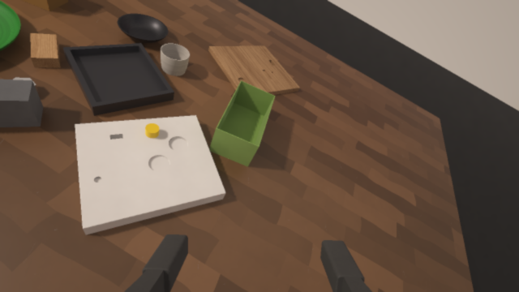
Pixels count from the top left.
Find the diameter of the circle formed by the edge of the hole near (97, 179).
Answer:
around 10 mm
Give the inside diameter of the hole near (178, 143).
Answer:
around 33 mm
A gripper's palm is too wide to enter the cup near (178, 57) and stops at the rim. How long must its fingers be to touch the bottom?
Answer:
around 40 mm
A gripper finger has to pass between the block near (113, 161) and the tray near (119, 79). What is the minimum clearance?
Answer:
around 37 mm
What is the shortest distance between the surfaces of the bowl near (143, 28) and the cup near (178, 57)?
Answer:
around 47 mm
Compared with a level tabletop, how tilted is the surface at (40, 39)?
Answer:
around 0°
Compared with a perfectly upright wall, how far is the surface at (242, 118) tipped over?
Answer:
around 90°
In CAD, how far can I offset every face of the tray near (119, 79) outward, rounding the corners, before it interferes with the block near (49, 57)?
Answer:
around 9 mm
